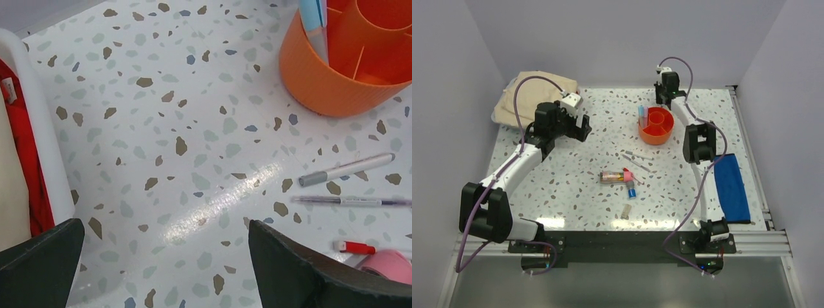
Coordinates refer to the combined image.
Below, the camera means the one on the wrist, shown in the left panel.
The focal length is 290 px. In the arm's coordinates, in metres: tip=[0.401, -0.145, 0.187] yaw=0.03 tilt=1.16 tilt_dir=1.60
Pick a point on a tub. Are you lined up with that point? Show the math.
Tub: pixel (331, 88)
Spot straight below the gripper: (172, 251)
Offset right in the image ~ 0.169 m
Offset up in the image ~ 0.162 m
Image right, in the arm's axes = (cos(yaw), sin(yaw)) = (cos(0.03), sin(0.03)) = (1.000, 0.030)
Image up, in the arm's axes = (-sin(yaw), cos(yaw)) = (-0.030, 1.000)
Move = offset right * image right + offset up * image up = 0.169 * (1.000, 0.030) + 0.162 * (-0.030, 1.000) = (0.164, 0.167) m
New position = tip + move = (0.401, -0.145) + (0.164, 0.167) = (0.565, 0.022) m
Distance to move = sqrt(0.164**2 + 0.167**2) = 0.234 m
Lined up (within 0.02 m)? 0.234 >= 0.02, so no
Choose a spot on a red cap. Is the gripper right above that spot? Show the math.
Red cap: pixel (353, 248)
Spot straight below the gripper: (172, 251)
Offset right in the image ~ 0.196 m
Offset up in the image ~ 0.002 m
Image right, in the arm's axes = (cos(yaw), sin(yaw)) = (cos(0.03), sin(0.03)) = (1.000, 0.030)
Image up, in the arm's axes = (-sin(yaw), cos(yaw)) = (-0.030, 1.000)
Move = offset right * image right + offset up * image up = 0.196 * (1.000, 0.030) + 0.002 * (-0.030, 1.000) = (0.196, 0.008) m
New position = tip + move = (0.401, -0.145) + (0.196, 0.008) = (0.597, -0.137) m
Distance to move = sqrt(0.196**2 + 0.008**2) = 0.196 m
Lined up (within 0.02 m)? 0.196 >= 0.02, so no
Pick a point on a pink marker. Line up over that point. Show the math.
Pink marker: pixel (390, 266)
Spot straight below the gripper: (172, 251)
Offset right in the image ~ 0.214 m
Offset up in the image ~ -0.017 m
Image right, in the arm's axes = (cos(yaw), sin(yaw)) = (cos(0.03), sin(0.03)) = (1.000, 0.030)
Image up, in the arm's axes = (-sin(yaw), cos(yaw)) = (-0.030, 1.000)
Move = offset right * image right + offset up * image up = 0.214 * (1.000, 0.030) + (-0.017) * (-0.030, 1.000) = (0.215, -0.011) m
New position = tip + move = (0.401, -0.145) + (0.215, -0.011) = (0.616, -0.156) m
Distance to move = sqrt(0.215**2 + (-0.011)**2) = 0.215 m
Already lined up (within 0.02 m)? 0.215 >= 0.02, so no
